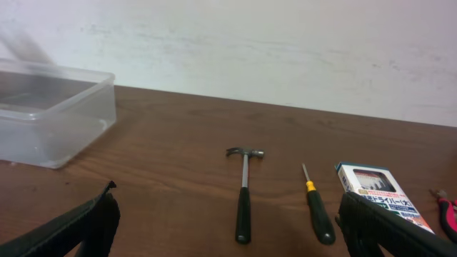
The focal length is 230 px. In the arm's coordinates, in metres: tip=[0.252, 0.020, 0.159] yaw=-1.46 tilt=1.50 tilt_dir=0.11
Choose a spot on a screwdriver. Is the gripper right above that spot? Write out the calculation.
Screwdriver: pixel (323, 227)
Going straight down, the gripper lands: below the picture
Error right in the picture ≈ 0.124 m
Error up in the picture ≈ 0.122 m
Picture right, in the arm's axes = (cos(yaw), sin(yaw)) = (cos(-1.46), sin(-1.46)) = (0.111, -0.994)
Picture up, in the arm's axes = (-sin(yaw), cos(yaw)) = (0.994, 0.111)
Move = error right × picture right + error up × picture up = 0.124 × (0.111, -0.994) + 0.122 × (0.994, 0.111) = (0.135, -0.110) m
New position = tip + move = (0.252, 0.020) + (0.135, -0.110) = (0.387, -0.090) m
Distance to move = √(0.135² + (-0.110)²) = 0.174 m
Lined up (within 0.02 m)? 0.174 ≥ 0.02, so no
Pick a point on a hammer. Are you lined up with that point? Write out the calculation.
Hammer: pixel (243, 216)
Going straight down, the gripper lands: below the picture
Error right in the picture ≈ 0.029 m
Error up in the picture ≈ 0.134 m
Picture right, in the arm's axes = (cos(yaw), sin(yaw)) = (cos(-1.46), sin(-1.46)) = (0.111, -0.994)
Picture up, in the arm's axes = (-sin(yaw), cos(yaw)) = (0.994, 0.111)
Move = error right × picture right + error up × picture up = 0.029 × (0.111, -0.994) + 0.134 × (0.994, 0.111) = (0.136, -0.014) m
New position = tip + move = (0.252, 0.020) + (0.136, -0.014) = (0.388, 0.006) m
Distance to move = √(0.136² + (-0.014)²) = 0.137 m
Lined up (within 0.02 m)? 0.137 ≥ 0.02, so no
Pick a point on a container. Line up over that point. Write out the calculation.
Container: pixel (58, 106)
Going straight down, the gripper lands: below the picture
Error right in the picture ≈ -0.233 m
Error up in the picture ≈ 0.224 m
Picture right, in the arm's axes = (cos(yaw), sin(yaw)) = (cos(-1.46), sin(-1.46)) = (0.111, -0.994)
Picture up, in the arm's axes = (-sin(yaw), cos(yaw)) = (0.994, 0.111)
Move = error right × picture right + error up × picture up = -0.233 × (0.111, -0.994) + 0.224 × (0.994, 0.111) = (0.197, 0.256) m
New position = tip + move = (0.252, 0.020) + (0.197, 0.256) = (0.449, 0.276) m
Distance to move = √(0.197² + 0.256²) = 0.323 m
Lined up already (within 0.02 m)? 0.323 ≥ 0.02, so no
